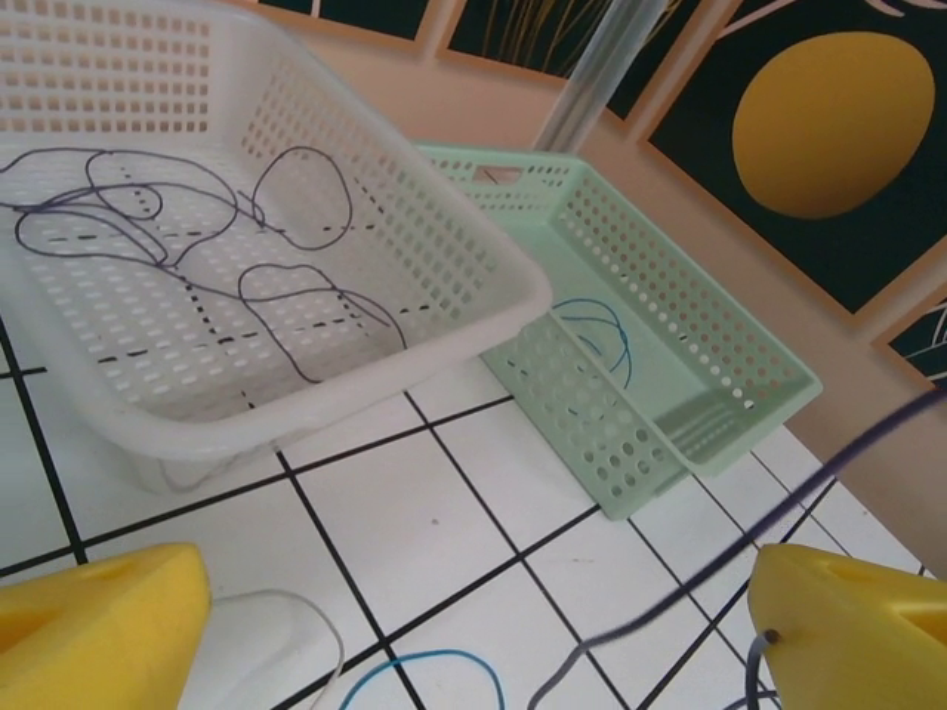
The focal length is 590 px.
<question>Is the white basket at (172,366) positioned to the left or right of the gripper in this frame?</question>
<answer>Left</answer>
<question>If the end effector travels 50 centimetres straight along where it's pointed, does it stop short of the white basket at (172,366)? (Y/N)</question>
<answer>N</answer>
